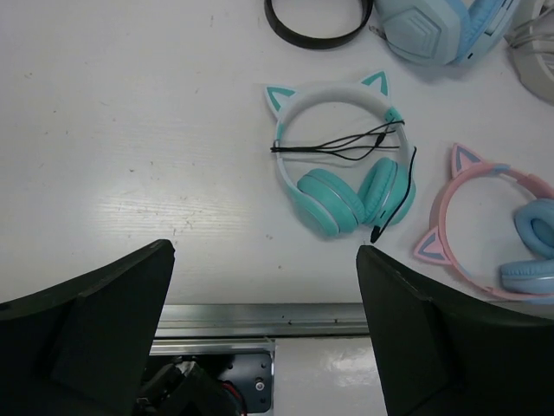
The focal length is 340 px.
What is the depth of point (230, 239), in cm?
42.8
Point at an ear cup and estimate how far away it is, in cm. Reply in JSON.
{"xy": [314, 184], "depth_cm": 38.4}
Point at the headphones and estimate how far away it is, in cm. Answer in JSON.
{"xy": [431, 32], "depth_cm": 41.3}
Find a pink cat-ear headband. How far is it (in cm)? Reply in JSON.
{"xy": [531, 277], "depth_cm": 42.2}
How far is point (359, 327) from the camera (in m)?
0.444
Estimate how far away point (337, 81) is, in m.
0.446
